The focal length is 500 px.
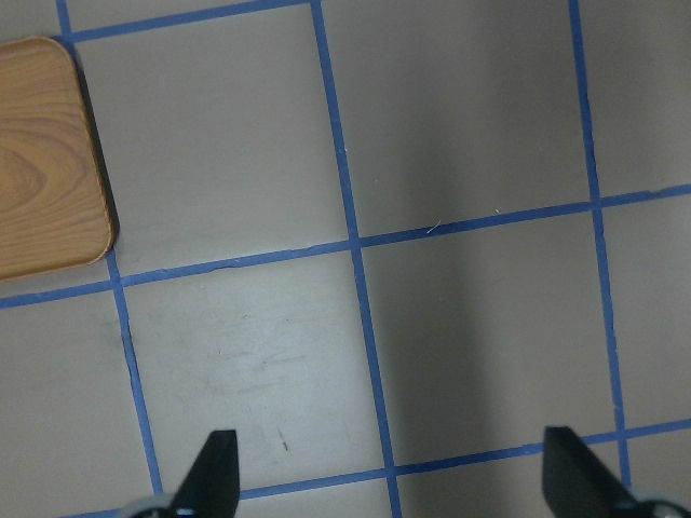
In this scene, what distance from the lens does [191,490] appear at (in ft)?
0.370

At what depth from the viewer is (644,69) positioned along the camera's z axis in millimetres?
482

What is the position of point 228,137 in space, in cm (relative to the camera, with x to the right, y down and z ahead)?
(-11.9, -11.8, 48.8)

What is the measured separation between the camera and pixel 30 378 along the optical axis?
1.668ft

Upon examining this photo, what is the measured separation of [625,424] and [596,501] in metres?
0.473

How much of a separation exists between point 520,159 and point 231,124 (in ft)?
0.935

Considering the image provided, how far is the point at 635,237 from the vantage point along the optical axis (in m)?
0.496

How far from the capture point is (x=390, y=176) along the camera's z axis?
491 millimetres

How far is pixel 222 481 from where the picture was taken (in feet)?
0.422

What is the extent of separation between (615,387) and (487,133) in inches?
11.43

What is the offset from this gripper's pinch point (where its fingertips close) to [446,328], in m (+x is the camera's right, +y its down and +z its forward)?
(0.085, 0.013, 0.344)

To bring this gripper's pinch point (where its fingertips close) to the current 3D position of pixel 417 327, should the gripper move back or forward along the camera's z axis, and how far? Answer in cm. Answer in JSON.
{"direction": "forward", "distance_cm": 34.3}

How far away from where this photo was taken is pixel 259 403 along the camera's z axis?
51.1 cm

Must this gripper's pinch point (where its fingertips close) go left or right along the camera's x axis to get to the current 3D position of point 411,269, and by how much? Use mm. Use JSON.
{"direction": "right", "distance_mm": 50}

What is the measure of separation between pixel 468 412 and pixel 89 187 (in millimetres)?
441

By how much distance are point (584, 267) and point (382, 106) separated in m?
0.256

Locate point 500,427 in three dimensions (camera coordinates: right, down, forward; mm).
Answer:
(154, 175, 513)

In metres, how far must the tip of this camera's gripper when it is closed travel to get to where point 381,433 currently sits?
0.374

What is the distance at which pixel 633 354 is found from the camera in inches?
19.94

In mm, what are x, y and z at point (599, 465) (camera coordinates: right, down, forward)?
(61, 51, 122)

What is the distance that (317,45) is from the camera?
0.481 m

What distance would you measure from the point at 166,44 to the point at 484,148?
32.3 centimetres
